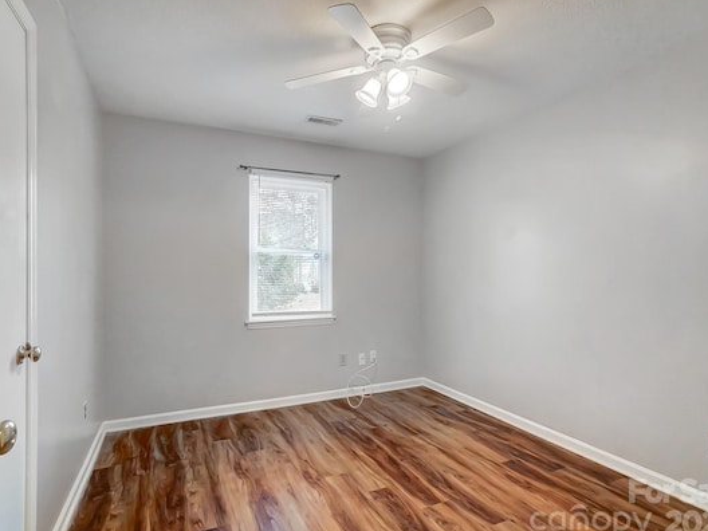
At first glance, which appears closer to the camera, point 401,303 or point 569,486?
point 569,486

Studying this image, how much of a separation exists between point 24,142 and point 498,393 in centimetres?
345

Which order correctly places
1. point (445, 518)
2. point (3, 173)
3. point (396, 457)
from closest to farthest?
point (3, 173)
point (445, 518)
point (396, 457)

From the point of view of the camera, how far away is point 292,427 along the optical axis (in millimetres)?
2924

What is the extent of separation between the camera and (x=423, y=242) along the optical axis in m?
4.16

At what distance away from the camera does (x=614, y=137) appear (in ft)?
8.04

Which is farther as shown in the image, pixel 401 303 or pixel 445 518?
pixel 401 303

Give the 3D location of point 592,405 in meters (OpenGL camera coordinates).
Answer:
(1.59, -0.94, -2.52)

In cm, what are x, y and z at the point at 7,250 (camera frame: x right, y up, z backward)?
(-109, 5, -110)

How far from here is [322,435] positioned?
2801 millimetres

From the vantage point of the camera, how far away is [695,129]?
6.87ft

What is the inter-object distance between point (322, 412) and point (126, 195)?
97.1 inches

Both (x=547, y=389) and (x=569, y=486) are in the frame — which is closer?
(x=569, y=486)

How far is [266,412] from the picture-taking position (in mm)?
3220

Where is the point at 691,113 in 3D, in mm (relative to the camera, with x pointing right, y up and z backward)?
(1842, 832, -2113)

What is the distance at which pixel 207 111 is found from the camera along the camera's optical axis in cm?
288

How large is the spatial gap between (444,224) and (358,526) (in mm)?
2839

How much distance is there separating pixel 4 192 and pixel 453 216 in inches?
133

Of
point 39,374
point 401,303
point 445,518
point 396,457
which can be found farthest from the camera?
point 401,303

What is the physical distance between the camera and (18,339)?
3.86 ft

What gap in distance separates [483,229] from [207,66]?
2553 millimetres

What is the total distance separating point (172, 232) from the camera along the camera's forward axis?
303cm

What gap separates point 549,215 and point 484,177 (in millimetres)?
764
